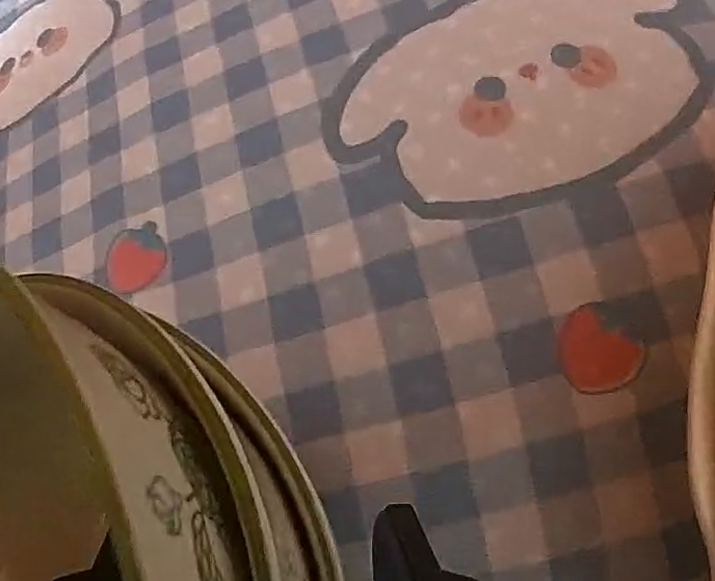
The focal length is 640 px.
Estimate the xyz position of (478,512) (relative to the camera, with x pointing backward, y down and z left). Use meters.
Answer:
(-0.145, 0.052, -0.030)

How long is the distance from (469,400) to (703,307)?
0.208 feet

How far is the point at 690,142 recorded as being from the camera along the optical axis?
0.155 m

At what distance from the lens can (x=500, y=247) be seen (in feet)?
0.535

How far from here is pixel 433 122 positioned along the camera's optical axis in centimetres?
17.9

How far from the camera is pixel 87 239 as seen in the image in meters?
0.204

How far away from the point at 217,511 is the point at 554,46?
0.160m

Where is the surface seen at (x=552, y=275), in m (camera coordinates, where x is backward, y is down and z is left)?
(-0.157, -0.004, -0.049)

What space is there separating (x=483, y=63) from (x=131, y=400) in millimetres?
147

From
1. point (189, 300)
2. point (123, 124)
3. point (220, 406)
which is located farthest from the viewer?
point (123, 124)

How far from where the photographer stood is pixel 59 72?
0.236m

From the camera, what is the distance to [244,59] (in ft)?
0.676

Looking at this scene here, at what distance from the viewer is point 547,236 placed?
6.31 inches

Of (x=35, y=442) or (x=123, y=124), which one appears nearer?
(x=35, y=442)

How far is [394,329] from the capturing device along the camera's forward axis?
165mm

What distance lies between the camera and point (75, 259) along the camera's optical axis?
203 mm

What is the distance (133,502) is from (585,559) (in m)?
0.114

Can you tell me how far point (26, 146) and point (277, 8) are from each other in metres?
0.114

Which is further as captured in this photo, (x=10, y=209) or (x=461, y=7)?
(x=10, y=209)

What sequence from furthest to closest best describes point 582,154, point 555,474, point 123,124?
point 123,124
point 582,154
point 555,474

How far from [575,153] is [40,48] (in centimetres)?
22.6

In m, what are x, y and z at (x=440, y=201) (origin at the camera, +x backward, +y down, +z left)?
(-0.171, -0.024, -0.023)

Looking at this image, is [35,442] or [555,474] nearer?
[35,442]
